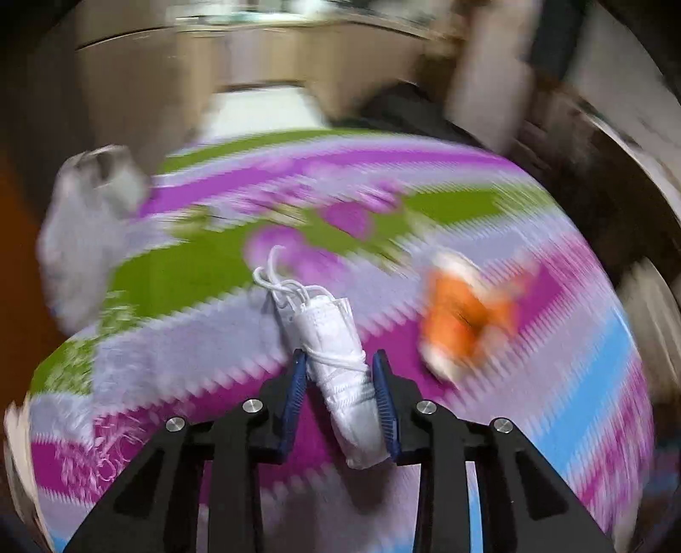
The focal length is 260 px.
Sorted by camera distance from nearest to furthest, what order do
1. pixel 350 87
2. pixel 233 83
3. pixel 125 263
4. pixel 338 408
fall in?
1. pixel 338 408
2. pixel 125 263
3. pixel 350 87
4. pixel 233 83

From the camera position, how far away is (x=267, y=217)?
0.642ft

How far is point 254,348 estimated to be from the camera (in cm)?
14.0

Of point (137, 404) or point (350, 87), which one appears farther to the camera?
point (350, 87)

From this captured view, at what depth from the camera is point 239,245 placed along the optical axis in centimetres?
17.7

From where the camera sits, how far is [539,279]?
207mm

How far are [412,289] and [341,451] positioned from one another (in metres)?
0.11

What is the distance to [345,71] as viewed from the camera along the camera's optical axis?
3.412 feet

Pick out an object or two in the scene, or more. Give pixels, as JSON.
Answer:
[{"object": "white plastic bag", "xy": [85, 238]}]

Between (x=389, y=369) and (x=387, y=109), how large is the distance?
1.23 m

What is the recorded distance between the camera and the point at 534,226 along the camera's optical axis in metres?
0.26

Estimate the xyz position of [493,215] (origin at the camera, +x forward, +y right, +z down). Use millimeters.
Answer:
(249, 171, -84)

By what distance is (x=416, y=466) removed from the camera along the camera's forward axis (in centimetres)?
11.4

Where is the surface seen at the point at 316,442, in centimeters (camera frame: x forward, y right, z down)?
(11.7, -1.2, 7.7)

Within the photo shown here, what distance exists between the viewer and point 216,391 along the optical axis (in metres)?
0.12

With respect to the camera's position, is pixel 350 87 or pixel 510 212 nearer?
pixel 510 212

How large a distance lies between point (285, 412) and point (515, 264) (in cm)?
23.7

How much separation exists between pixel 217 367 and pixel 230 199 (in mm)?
144
